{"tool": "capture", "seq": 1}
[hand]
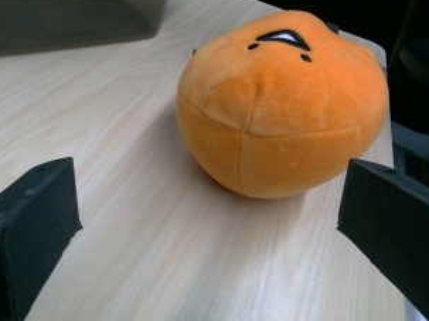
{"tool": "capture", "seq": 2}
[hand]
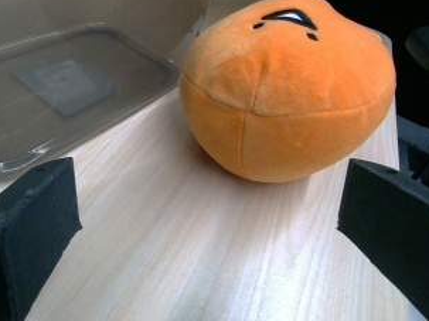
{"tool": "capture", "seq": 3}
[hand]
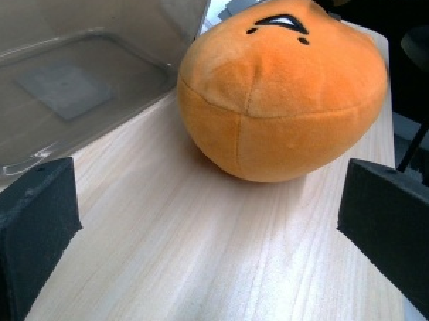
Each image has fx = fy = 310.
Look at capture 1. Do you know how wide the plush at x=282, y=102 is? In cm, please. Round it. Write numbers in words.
Twelve centimetres
